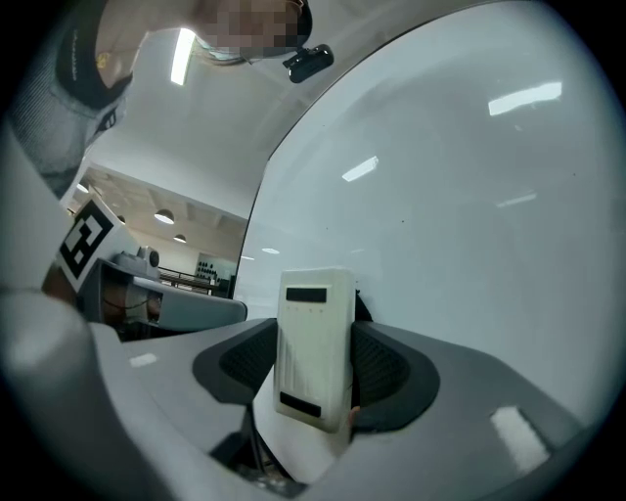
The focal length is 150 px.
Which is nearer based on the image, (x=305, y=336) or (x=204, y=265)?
(x=305, y=336)

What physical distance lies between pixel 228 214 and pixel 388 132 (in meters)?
2.706

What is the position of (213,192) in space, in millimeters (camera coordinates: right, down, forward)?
(-1660, -919, 2076)

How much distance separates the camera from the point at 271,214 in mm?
377

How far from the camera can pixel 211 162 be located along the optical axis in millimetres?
2014

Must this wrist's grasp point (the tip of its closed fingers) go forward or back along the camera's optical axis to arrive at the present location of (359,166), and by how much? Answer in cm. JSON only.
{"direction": "forward", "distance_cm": 6.3}

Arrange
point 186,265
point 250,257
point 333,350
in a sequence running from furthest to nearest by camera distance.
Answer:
point 186,265 > point 250,257 > point 333,350

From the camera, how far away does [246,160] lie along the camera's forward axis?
2.390 meters

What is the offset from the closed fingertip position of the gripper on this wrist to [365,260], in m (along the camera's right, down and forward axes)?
(0.055, -0.041, 0.029)

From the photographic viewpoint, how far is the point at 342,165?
7.67 inches

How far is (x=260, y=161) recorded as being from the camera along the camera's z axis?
8.405 feet

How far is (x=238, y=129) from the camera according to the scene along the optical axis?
199.0cm

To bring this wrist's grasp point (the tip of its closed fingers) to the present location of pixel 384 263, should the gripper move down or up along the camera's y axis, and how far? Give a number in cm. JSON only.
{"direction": "up", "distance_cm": 4.0}

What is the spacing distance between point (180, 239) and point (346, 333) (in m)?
7.171

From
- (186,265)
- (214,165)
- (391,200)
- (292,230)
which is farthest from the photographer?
(186,265)

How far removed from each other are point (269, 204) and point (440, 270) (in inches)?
16.76

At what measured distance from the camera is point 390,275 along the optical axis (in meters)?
0.111

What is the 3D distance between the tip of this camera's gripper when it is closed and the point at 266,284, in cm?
21.1

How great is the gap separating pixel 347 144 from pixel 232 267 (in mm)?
8034

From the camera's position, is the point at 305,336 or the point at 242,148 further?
the point at 242,148

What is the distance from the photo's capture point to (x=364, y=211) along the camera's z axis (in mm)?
150

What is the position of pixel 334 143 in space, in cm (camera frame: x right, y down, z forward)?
(3.4, -18.3, 22.6)

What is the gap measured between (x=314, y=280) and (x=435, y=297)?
84 mm

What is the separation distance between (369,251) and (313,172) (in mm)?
194

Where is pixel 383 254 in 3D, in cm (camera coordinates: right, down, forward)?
(6.0, 0.6, 12.1)

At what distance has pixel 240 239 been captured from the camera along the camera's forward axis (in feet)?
20.475

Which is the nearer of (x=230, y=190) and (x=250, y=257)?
(x=250, y=257)
